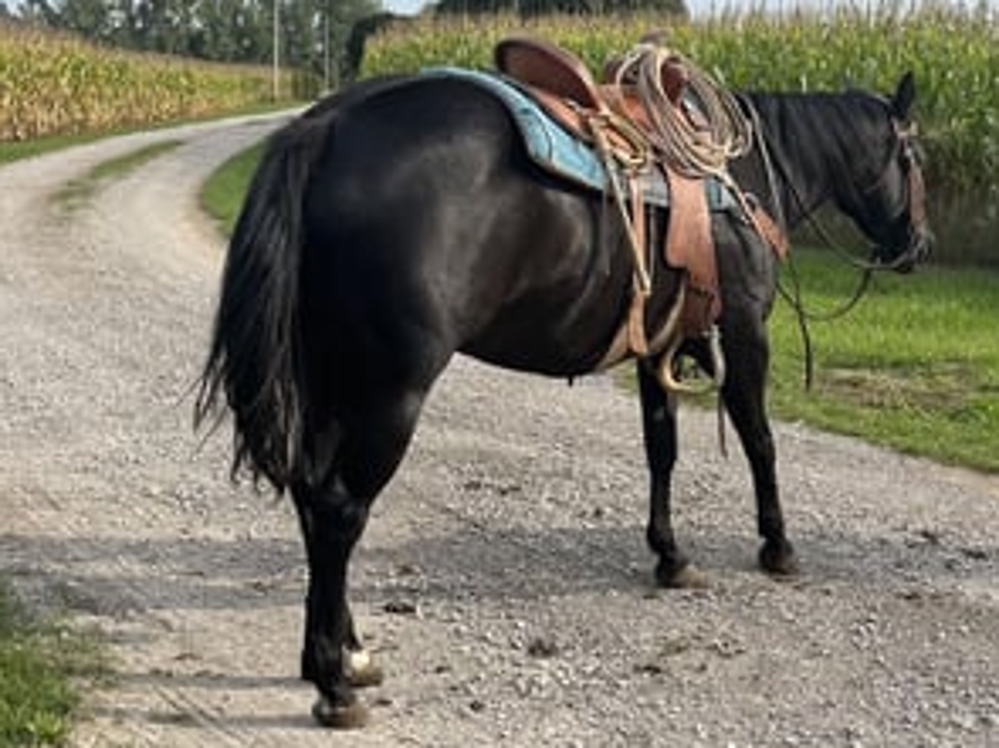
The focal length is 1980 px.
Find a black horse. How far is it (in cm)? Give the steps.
Position in the image: (499, 289)
Endpoints: (194, 411), (912, 154)
Apparent size = sqrt((912 - 194)^2 + (411 - 154)^2) = 763 px
Actual size ≈ 186.4 cm
Depth = focal length * actual size / apparent size = 1980 * 186.4 / 763 = 483.7 cm
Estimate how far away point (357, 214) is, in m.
4.783
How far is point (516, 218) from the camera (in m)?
5.104
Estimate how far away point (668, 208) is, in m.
5.567
